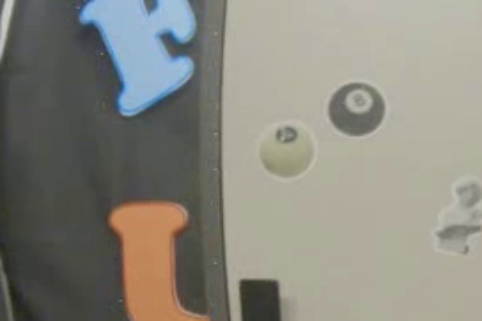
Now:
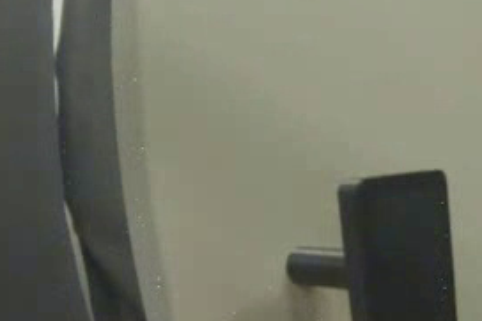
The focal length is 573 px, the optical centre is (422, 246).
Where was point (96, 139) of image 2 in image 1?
[42, 174]
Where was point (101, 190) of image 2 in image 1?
[45, 224]
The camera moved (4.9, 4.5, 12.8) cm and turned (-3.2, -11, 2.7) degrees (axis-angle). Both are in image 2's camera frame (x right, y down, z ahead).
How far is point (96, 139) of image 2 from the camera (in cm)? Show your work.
Match in image 1: (42, 174)
Lens distortion: too large to triangulate
Estimated depth ≈ 96.1 cm
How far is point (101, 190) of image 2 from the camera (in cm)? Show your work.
Match in image 1: (45, 224)
Lens distortion: too large to triangulate
Estimated depth ≈ 97.2 cm
